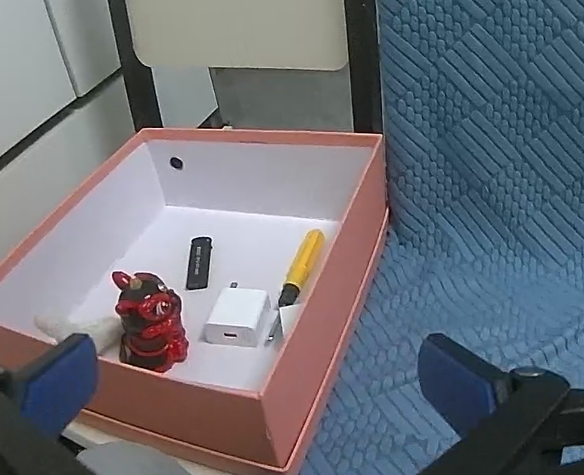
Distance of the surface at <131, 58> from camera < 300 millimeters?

No.

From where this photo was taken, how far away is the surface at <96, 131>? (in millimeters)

806 millimeters.

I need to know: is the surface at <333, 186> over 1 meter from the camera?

No.

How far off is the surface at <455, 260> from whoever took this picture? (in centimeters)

56.5 centimeters.

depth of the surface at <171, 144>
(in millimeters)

649 millimeters.

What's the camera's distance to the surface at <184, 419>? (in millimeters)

380 millimeters.

